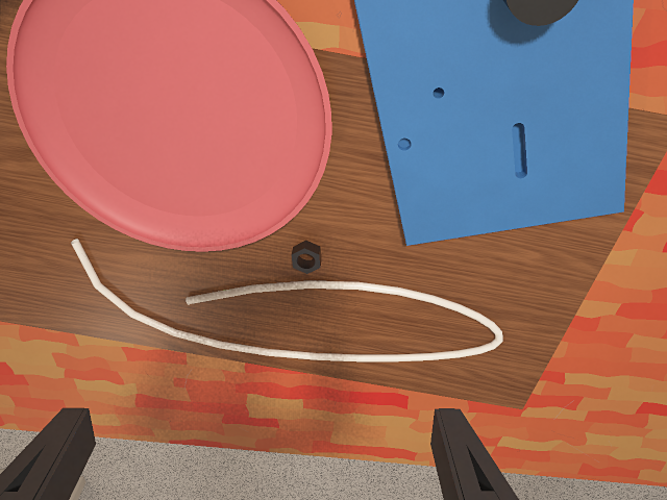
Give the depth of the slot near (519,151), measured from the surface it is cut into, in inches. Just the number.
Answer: 0.3
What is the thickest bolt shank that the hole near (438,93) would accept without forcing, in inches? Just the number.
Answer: 0.2
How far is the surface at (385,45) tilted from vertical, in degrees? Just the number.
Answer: 90
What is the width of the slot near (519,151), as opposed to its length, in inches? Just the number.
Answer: 0.2
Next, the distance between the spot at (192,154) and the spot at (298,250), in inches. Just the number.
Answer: 3.1
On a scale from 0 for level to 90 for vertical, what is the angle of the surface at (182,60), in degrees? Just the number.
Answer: 0
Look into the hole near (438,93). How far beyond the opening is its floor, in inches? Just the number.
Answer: 0.3
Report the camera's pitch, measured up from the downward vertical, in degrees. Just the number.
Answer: 36
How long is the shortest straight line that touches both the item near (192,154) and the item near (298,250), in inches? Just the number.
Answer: 0.8
